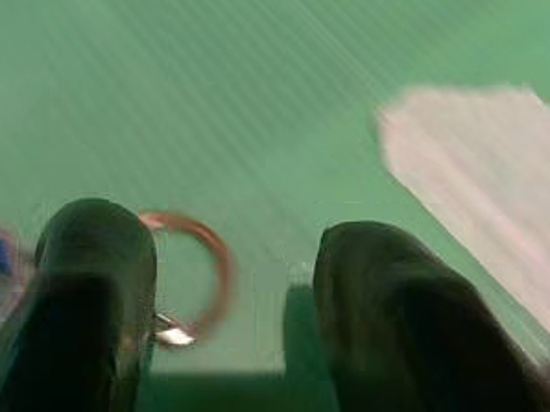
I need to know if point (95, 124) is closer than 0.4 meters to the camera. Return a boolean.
true
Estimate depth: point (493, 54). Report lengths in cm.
17.1 centimeters
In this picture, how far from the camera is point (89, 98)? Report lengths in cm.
16.5 centimeters
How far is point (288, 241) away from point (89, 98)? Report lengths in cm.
5.6 centimeters
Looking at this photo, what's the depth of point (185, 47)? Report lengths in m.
0.172 meters
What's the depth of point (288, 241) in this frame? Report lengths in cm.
15.0 centimeters
